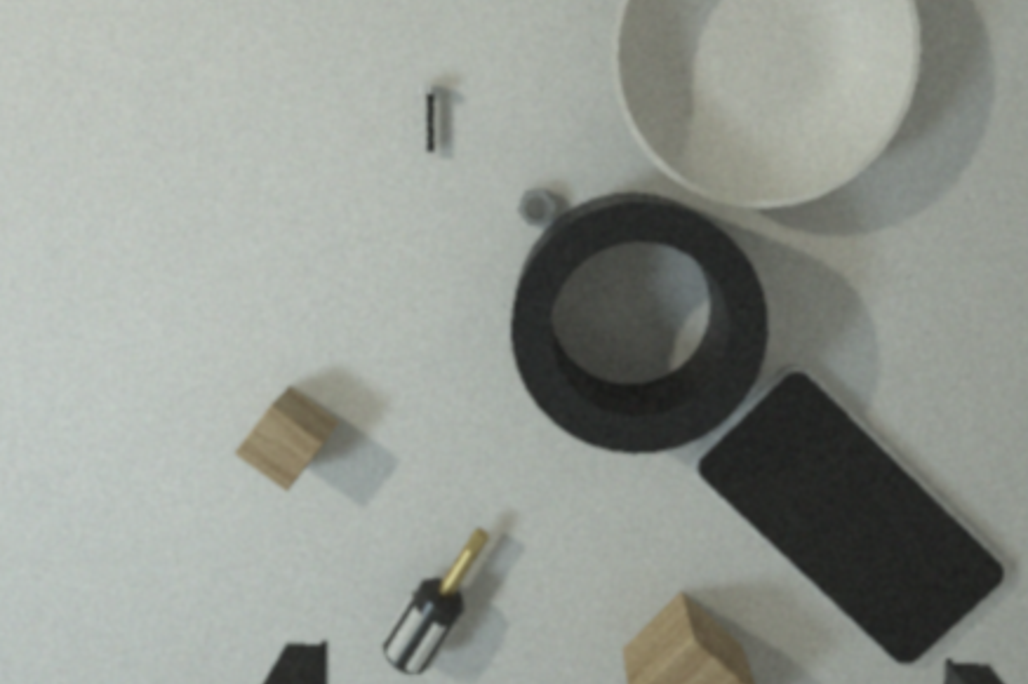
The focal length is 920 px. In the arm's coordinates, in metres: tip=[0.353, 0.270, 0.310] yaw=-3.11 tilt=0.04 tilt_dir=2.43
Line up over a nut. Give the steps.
Nut: at (537, 219)
Going straight down, the gripper lands at: (580, 308)
Error right in the image ≈ -0.022 m
Error up in the image ≈ 0.044 m
Image right, in the arm's axes = (cos(yaw), sin(yaw)) = (cos(-3.11), sin(-3.11)) = (-1.000, -0.032)
Image up, in the arm's axes = (-sin(yaw), cos(yaw)) = (0.032, -1.000)
Move = error right × image right + error up × image up = -0.022 × (-1.000, -0.032) + 0.044 × (0.032, -1.000) = (0.023, -0.043) m
Goal = tip + move = (0.353, 0.270) + (0.023, -0.043) = (0.376, 0.227) m
Length of the move = √(0.023² + (-0.043)²) = 0.049 m
Lined up to begin with (within 0.02 m)? 0.049 ≥ 0.02, so no
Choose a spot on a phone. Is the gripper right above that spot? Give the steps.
Phone: at (848, 515)
Going straight down, the gripper lands at: (580, 308)
Error right in the image ≈ 0.131 m
Error up in the image ≈ -0.098 m
Image right, in the arm's axes = (cos(yaw), sin(yaw)) = (cos(-3.11), sin(-3.11)) = (-1.000, -0.032)
Image up, in the arm's axes = (-sin(yaw), cos(yaw)) = (0.032, -1.000)
Move = error right × image right + error up × image up = 0.131 × (-1.000, -0.032) + (-0.098) × (0.032, -1.000) = (-0.134, 0.094) m
Goal = tip + move = (0.353, 0.270) + (-0.134, 0.094) = (0.219, 0.364) m
Length of the move = √((-0.134)² + 0.094²) = 0.164 m
Lined up (within 0.02 m)? 0.164 ≥ 0.02, so no
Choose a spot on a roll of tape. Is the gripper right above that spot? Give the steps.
Roll of tape: at (669, 396)
Going straight down, the gripper lands at: (580, 308)
Error right in the image ≈ 0.039 m
Error up in the image ≈ -0.033 m
Image right, in the arm's axes = (cos(yaw), sin(yaw)) = (cos(-3.11), sin(-3.11)) = (-1.000, -0.032)
Image up, in the arm's axes = (-sin(yaw), cos(yaw)) = (0.032, -1.000)
Move = error right × image right + error up × image up = 0.039 × (-1.000, -0.032) + (-0.033) × (0.032, -1.000) = (-0.040, 0.032) m
Goal = tip + move = (0.353, 0.270) + (-0.040, 0.032) = (0.313, 0.302) m
Length of the move = √((-0.040)² + 0.032²) = 0.051 m
Lined up (within 0.02 m)? 0.051 ≥ 0.02, so no
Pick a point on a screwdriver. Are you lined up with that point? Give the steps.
Screwdriver: at (431, 614)
Going straight down, the gripper lands at: (580, 308)
Error right in the image ≈ -0.069 m
Error up in the image ≈ -0.142 m
Image right, in the arm's axes = (cos(yaw), sin(yaw)) = (cos(-3.11), sin(-3.11)) = (-1.000, -0.032)
Image up, in the arm's axes = (-sin(yaw), cos(yaw)) = (0.032, -1.000)
Move = error right × image right + error up × image up = -0.069 × (-1.000, -0.032) + (-0.142) × (0.032, -1.000) = (0.064, 0.144) m
Goal = tip + move = (0.353, 0.270) + (0.064, 0.144) = (0.417, 0.414) m
Length of the move = √(0.064² + 0.144²) = 0.158 m
Lined up (within 0.02 m)? 0.158 ≥ 0.02, so no
